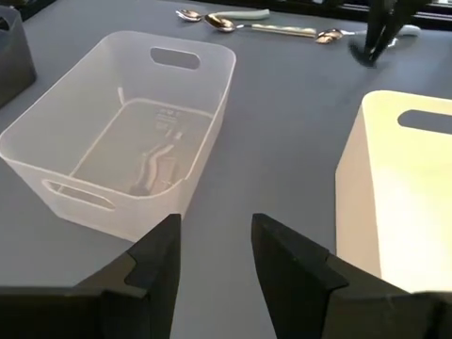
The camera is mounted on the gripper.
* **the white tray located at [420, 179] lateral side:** right
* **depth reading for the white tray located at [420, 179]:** 285 mm
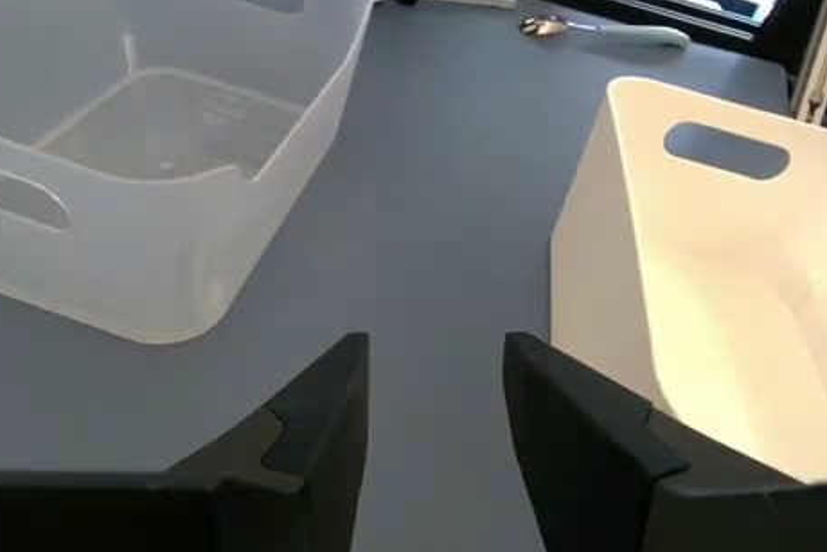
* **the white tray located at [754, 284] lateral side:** right
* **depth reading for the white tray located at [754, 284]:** 290 mm
